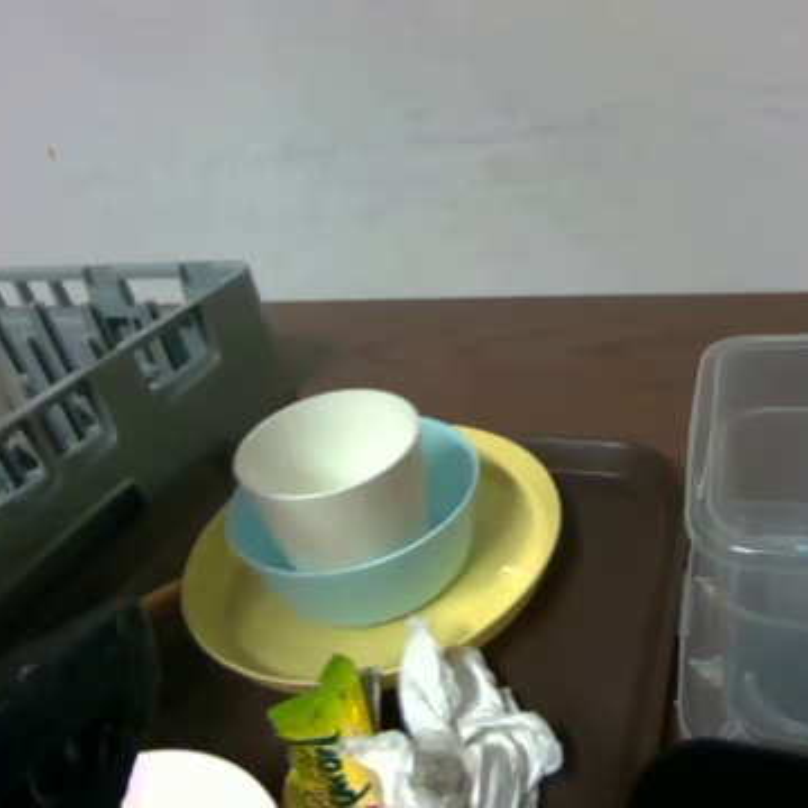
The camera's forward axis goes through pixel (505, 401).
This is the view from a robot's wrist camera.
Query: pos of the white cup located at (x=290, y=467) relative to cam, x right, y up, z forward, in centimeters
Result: (-9.3, -2.9, 31.5)
